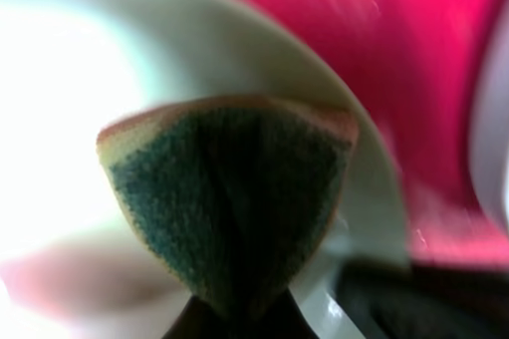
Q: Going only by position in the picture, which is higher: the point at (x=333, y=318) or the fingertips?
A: the fingertips
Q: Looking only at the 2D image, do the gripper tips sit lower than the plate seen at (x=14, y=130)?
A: yes
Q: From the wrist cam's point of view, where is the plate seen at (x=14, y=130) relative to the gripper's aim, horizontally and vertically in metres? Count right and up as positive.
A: (-0.047, +0.048)
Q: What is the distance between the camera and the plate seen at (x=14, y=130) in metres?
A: 0.068
